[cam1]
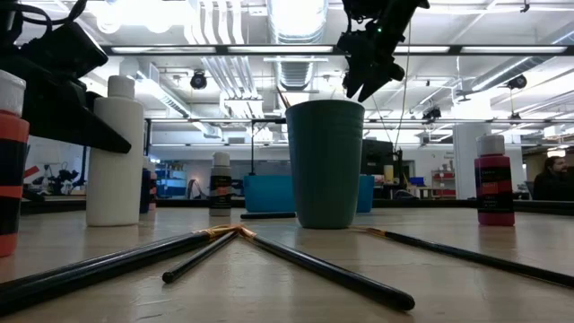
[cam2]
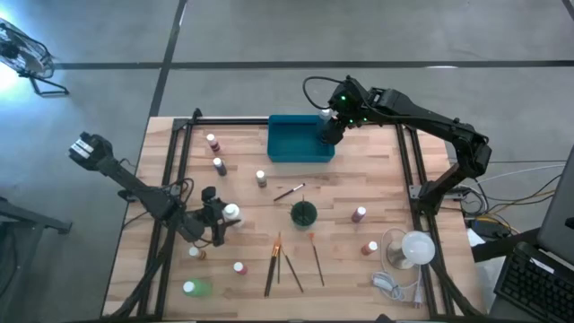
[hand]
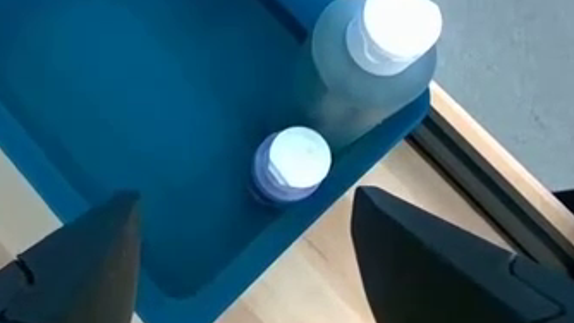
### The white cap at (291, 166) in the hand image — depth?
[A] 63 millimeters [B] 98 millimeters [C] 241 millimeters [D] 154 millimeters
[C] 241 millimeters

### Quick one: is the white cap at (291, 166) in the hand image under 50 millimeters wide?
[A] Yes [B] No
[A] Yes

